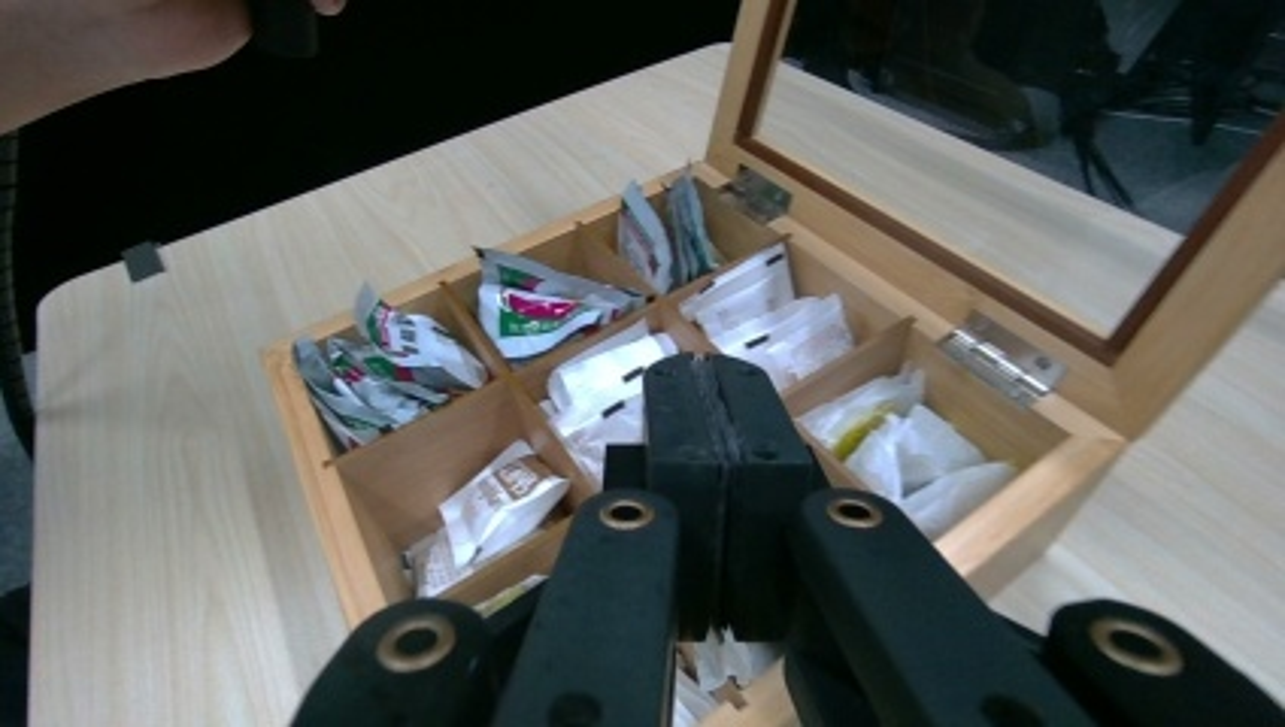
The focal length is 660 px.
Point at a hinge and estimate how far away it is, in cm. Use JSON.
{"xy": [1010, 365], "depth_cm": 23.3}
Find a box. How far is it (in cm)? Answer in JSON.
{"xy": [1056, 377], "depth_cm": 22.3}
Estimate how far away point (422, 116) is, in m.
0.912
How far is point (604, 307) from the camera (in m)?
0.272
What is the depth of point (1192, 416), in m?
0.301
